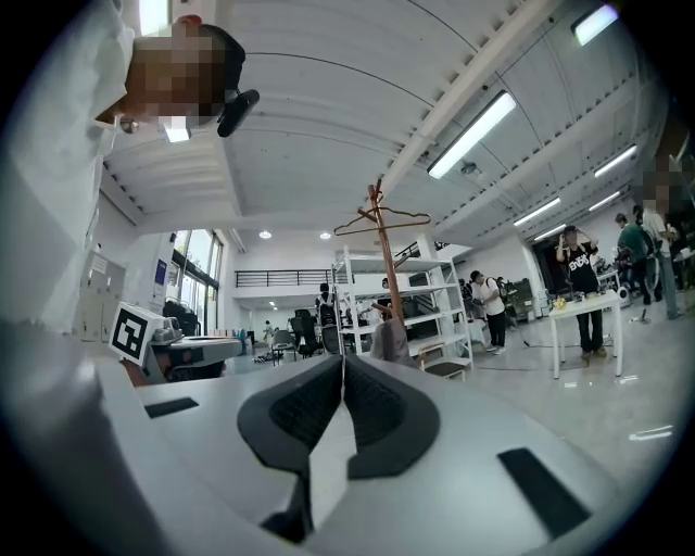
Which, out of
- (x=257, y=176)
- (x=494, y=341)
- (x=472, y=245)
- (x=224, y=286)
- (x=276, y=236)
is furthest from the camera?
(x=276, y=236)

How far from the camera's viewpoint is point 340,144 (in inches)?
60.13

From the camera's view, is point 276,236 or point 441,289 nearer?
point 441,289

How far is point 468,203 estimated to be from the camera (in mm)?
2666

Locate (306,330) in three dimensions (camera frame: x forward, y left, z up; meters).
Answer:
(2.934, 0.751, -1.026)

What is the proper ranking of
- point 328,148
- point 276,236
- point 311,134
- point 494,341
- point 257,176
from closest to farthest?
point 311,134
point 328,148
point 257,176
point 494,341
point 276,236

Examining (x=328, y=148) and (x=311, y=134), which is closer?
(x=311, y=134)

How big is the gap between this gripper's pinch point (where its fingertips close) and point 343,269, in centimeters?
216.0

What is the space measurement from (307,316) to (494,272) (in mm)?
5852

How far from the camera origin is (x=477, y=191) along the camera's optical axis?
2.332 m

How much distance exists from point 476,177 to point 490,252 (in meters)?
3.729

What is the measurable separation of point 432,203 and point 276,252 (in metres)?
6.861

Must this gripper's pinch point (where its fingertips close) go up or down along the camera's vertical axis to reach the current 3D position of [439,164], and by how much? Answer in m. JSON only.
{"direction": "up", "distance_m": 1.256}

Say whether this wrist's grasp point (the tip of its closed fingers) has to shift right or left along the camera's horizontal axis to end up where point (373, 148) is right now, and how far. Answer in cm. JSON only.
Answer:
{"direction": "right", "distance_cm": 30.5}

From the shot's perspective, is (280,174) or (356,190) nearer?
(280,174)

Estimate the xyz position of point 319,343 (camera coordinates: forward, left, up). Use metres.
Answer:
(2.936, 0.511, -1.279)

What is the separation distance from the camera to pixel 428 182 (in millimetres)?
2186

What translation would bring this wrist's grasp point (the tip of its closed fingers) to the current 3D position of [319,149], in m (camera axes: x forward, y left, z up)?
(1.448, 0.296, 1.462)

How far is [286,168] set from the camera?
1.738 m

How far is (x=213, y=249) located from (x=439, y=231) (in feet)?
25.588

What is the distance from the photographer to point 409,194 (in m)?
2.453

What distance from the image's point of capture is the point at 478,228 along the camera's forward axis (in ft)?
12.083

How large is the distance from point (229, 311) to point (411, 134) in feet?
26.937

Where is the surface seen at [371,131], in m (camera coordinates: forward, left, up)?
(1.392, -0.262, 1.512)

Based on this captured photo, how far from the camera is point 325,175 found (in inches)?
76.55

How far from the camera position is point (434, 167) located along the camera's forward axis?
149.0 cm

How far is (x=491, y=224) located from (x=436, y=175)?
3.419m
